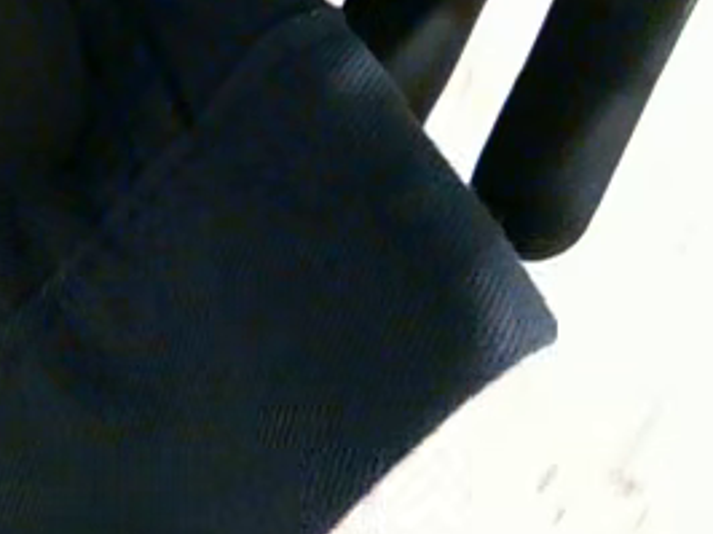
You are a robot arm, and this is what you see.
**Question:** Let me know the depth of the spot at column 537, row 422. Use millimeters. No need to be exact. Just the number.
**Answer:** 670

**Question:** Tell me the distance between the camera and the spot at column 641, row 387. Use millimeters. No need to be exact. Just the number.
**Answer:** 685

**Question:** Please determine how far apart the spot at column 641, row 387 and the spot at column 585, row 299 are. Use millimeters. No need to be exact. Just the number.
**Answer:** 64

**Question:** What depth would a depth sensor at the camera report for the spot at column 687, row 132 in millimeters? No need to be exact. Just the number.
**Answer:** 757

